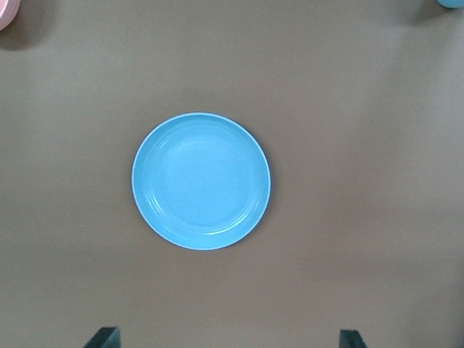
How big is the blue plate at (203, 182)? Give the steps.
Real size ≈ 20.5 cm
Opposite edges: (132, 181), (271, 181)
Size in pixels = 271 − 132 = 139 px
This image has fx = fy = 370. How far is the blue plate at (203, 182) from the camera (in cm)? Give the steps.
Distance from the camera = focal length × real size / size in pixels = 370 × 20.5 / 139 = 54.6 cm
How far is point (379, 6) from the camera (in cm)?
50.0
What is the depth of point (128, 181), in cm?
56.0
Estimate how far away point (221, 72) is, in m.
0.524
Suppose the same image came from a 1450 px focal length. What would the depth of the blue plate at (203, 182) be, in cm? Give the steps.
Distance from the camera = focal length × real size / size in pixels = 1450 × 20.5 / 139 = 213.8 cm
